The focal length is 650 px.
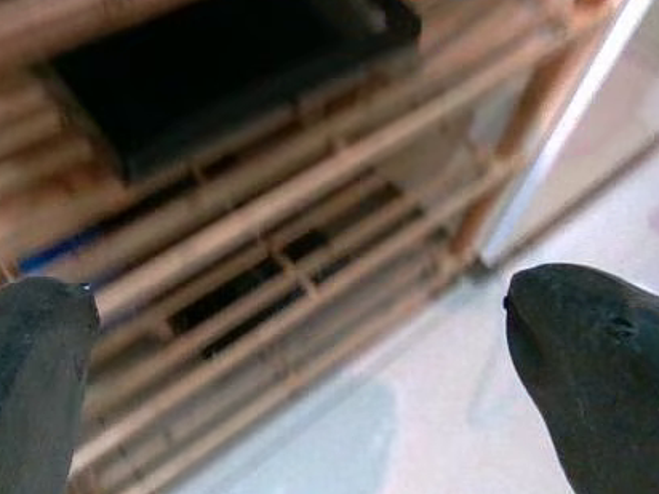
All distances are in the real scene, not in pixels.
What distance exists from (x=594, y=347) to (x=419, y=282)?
835mm

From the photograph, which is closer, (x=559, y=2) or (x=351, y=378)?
(x=559, y=2)

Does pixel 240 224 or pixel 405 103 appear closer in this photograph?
pixel 240 224

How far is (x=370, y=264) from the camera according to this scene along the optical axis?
2.201 feet

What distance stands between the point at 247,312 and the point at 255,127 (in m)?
0.218

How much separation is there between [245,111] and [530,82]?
348 mm

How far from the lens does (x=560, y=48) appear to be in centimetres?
59.3

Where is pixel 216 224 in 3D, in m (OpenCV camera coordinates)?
(-0.074, -0.015, 0.414)

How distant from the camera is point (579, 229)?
1.047 metres

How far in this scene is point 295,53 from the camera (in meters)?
0.452

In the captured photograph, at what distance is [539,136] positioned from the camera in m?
0.718

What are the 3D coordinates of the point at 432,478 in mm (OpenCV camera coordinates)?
(124, 284, 802)

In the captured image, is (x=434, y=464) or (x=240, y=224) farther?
(x=434, y=464)

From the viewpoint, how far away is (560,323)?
8.8cm

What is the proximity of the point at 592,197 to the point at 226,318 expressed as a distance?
0.731 metres

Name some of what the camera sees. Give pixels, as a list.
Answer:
- flat black tray [227,56]

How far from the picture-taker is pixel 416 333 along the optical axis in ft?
3.010

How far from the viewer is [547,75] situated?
2.126ft
